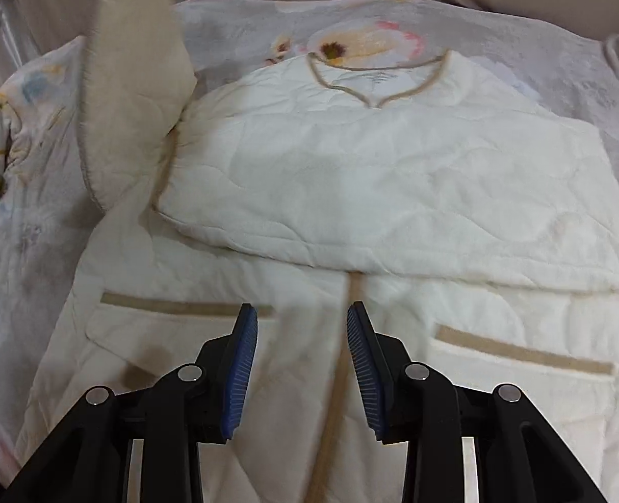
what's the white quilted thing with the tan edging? a jacket
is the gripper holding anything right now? no, it looks empty
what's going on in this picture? a black two-fingered gripper is held over a white quilted jacket with tan trim, partly folded on a floral-patterned cloth.
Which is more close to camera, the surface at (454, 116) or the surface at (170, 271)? the surface at (170, 271)
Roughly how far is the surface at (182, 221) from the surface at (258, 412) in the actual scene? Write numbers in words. seventeen centimetres
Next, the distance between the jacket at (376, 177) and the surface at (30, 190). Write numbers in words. fifty-five centimetres
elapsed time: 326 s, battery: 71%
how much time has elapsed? 326 seconds have elapsed.
